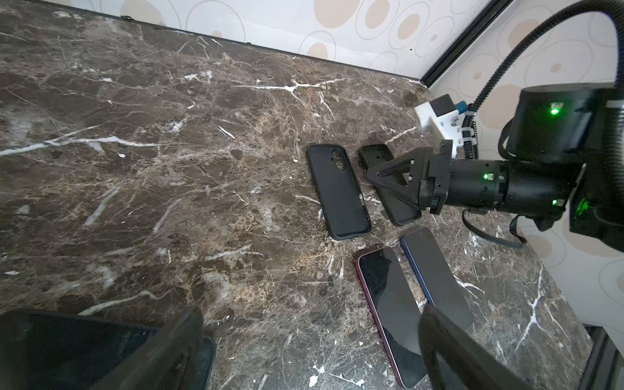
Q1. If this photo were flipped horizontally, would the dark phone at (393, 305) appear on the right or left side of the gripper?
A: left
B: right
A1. A

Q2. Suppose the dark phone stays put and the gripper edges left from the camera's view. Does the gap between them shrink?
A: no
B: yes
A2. A

